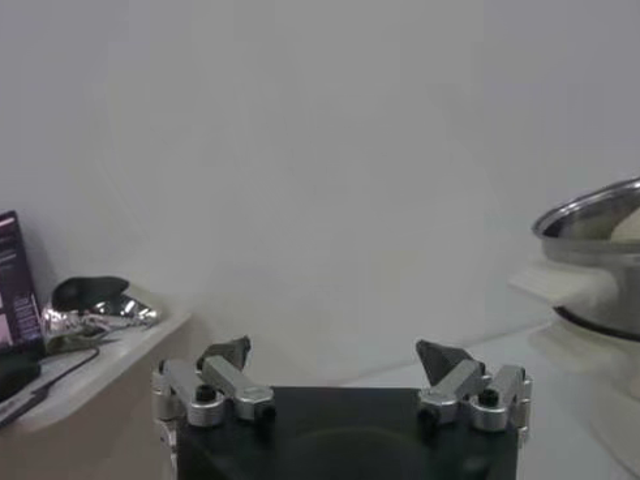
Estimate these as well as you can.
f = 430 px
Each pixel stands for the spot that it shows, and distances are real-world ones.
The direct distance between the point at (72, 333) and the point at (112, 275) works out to 118 millimeters.
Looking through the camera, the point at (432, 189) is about 696 millimeters away.
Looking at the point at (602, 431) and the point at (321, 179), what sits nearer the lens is the point at (602, 431).
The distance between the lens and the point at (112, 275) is 780 millimeters.
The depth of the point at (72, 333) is 717 millimeters.
